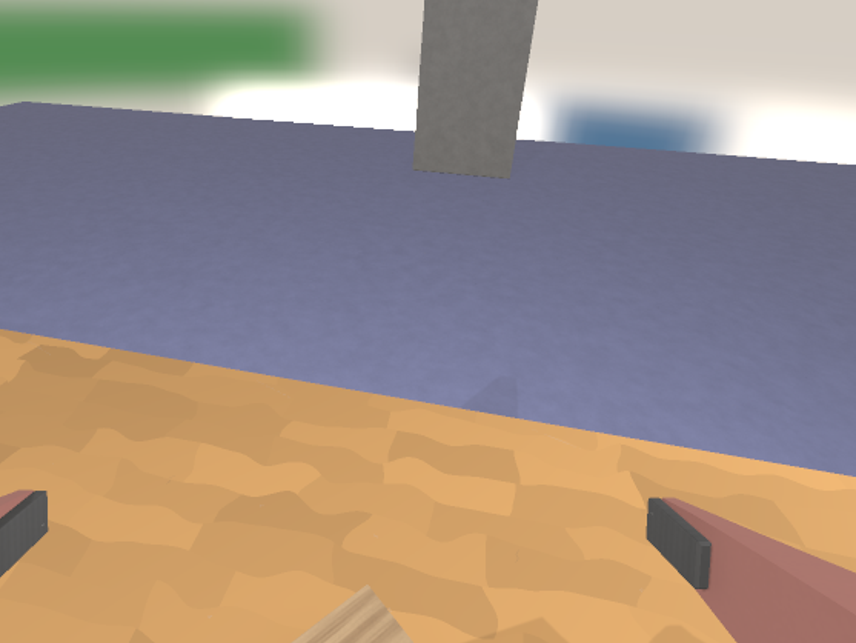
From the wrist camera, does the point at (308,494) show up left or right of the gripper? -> left
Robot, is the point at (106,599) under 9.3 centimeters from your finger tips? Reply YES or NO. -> NO
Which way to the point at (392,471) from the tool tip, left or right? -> right
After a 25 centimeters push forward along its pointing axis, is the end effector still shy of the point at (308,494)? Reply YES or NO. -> NO
